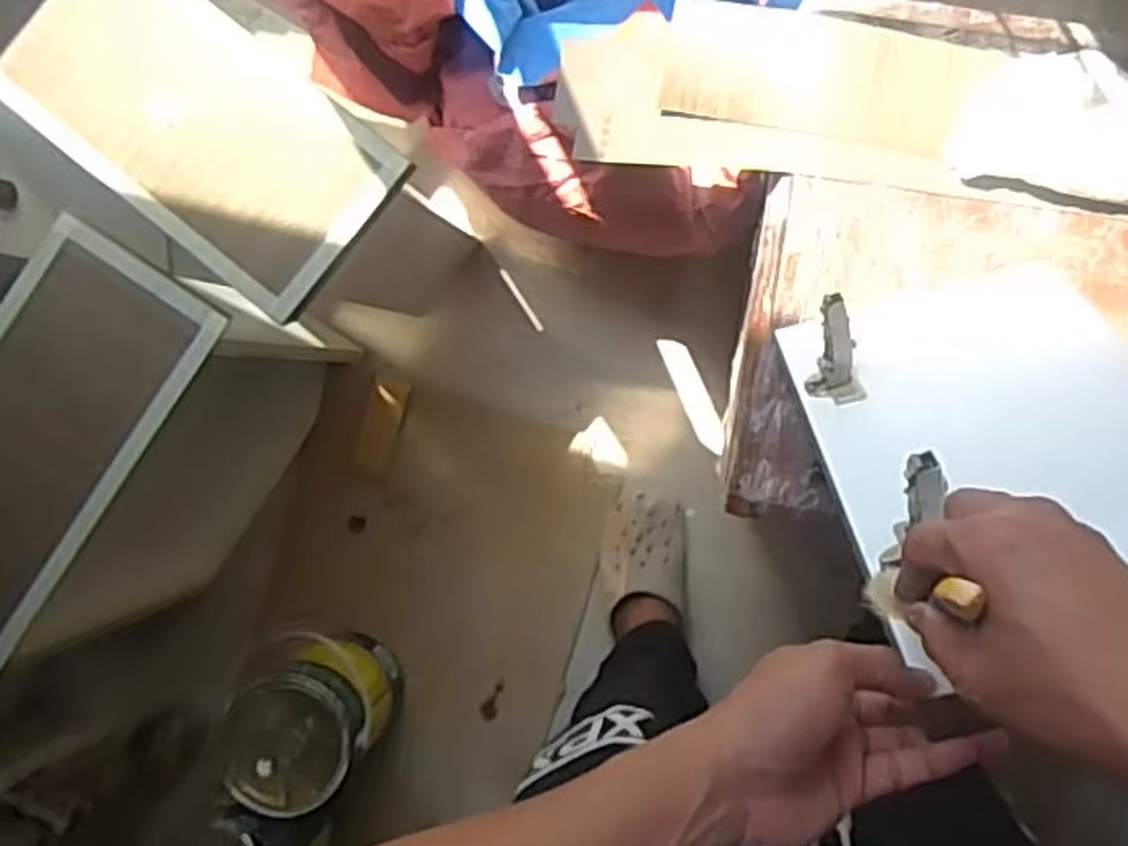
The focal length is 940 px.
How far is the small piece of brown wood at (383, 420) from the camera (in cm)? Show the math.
Edge pixels: (395, 379), (368, 475)
Physical size ≈ 14.3 cm
Size in the image = sqrt((395 - 368)^2 + (475 - 379)^2) = 100 px
Depth = focal length * physical size / size in the image = 940 * 14.3 / 100 = 134.4 cm
